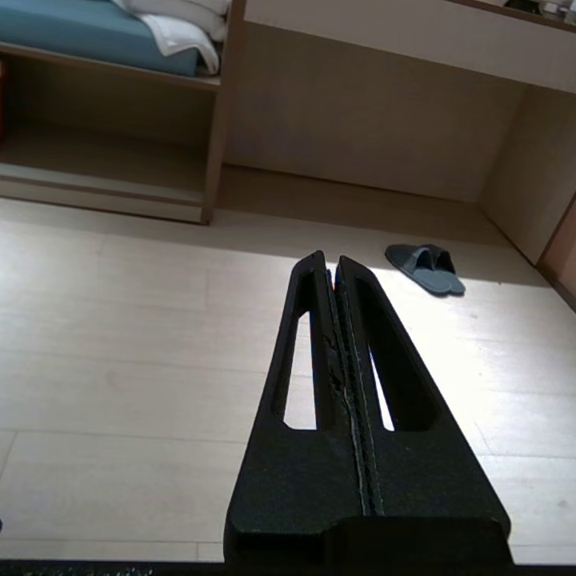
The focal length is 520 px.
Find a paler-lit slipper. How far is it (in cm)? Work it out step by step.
Location: (422, 262)
Edges: (401, 244), (464, 291)
Size in pixels = sqrt((464 - 401)^2 + (291 - 244)^2) = 79 px
Actual size ≈ 25.2 cm
Depth = focal length * actual size / size in pixels = 520 * 25.2 / 79 = 165.9 cm
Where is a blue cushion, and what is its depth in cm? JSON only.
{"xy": [85, 29], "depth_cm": 130.0}
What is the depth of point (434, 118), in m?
2.05
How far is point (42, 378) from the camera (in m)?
0.98
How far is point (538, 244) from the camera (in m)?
1.87
